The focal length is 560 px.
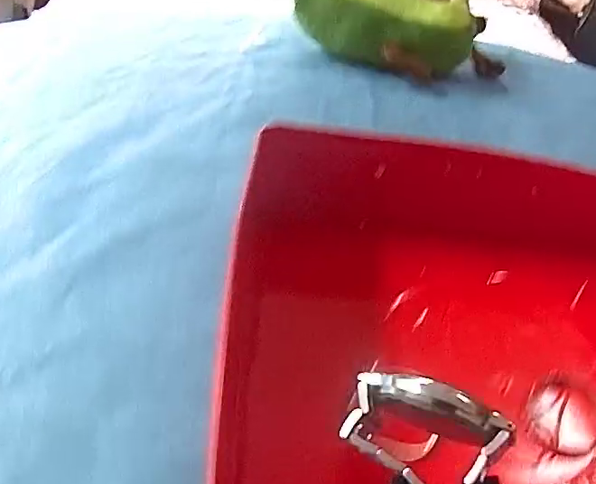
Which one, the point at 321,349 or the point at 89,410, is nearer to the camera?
the point at 89,410

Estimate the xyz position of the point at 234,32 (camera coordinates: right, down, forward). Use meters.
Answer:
(-0.078, -0.227, 0.572)

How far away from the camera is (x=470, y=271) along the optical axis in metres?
0.332

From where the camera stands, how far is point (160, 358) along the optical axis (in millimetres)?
271

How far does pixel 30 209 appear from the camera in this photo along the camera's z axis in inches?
13.80

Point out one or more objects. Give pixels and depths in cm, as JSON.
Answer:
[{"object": "green avocado plush", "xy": [386, 13], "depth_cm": 48.3}, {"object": "red tray", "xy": [350, 274], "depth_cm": 32.0}, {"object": "silver watch", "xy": [427, 405], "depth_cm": 11.2}]

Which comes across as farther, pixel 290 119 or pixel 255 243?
pixel 290 119

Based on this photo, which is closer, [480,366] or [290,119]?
[480,366]

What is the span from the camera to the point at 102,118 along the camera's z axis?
0.434 metres

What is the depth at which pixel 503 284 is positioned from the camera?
326mm

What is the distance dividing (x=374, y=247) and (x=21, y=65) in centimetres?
44.1

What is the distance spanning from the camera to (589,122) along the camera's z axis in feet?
1.695

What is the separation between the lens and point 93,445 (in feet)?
0.766

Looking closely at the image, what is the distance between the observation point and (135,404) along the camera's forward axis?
0.251 m

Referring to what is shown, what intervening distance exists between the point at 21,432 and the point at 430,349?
0.216 m

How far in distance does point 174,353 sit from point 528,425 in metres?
0.184

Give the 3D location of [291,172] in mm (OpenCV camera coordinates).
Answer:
(-5, -41, 327)

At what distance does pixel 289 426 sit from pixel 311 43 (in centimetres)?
42.6
